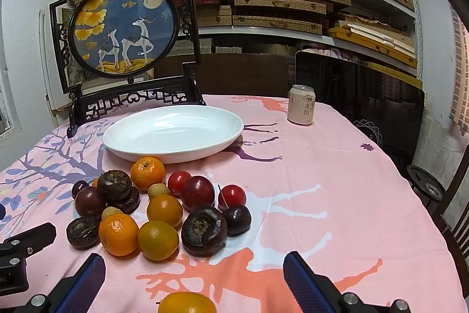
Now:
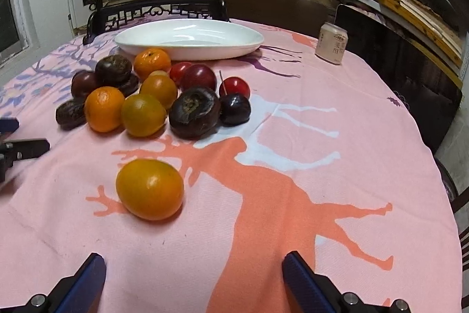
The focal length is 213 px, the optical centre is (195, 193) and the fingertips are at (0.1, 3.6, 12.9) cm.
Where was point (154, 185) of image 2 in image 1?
out of view
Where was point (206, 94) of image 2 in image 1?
[213, 215]
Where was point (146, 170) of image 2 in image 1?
[184, 303]
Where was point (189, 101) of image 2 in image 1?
[199, 223]
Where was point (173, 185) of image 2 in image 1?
[209, 312]
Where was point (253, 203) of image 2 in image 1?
[269, 304]
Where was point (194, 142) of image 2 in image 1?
[208, 258]
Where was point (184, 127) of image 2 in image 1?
[199, 249]
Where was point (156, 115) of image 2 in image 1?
[172, 242]
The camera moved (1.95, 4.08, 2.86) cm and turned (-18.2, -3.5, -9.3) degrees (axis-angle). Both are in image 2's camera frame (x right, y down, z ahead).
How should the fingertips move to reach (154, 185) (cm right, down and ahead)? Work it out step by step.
Match in image 1: out of view, so can't triangulate
Estimated depth ~ 10.9 cm
Right of the camera = (x - centre x) * depth / focal length = (154 - 195) * 10.9 / 213 = -2.1 cm
Down from the camera = (y - centre y) * depth / focal length = (185 - 193) * 10.9 / 213 = -0.4 cm
From the fingertips = (right, down, depth) - fingertips = (-2.1, -0.4, 10.9) - (0.1, 3.6, 12.9) = (-2.2, -4.0, -2.0) cm
Is that point where the fingertips would close? no
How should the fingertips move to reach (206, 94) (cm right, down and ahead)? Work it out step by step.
Match in image 1: (213, 215)
Lens distortion: too large to triangulate
Estimated depth ~ 15.5 cm
Right of the camera ~ 0.9 cm
Down from the camera ~ -7.8 cm
From the fingertips = (right, down, depth) - fingertips = (0.9, -7.8, 15.5) - (0.1, 3.6, 12.9) = (0.8, -11.4, 2.6) cm
Is that point where the fingertips would close? no
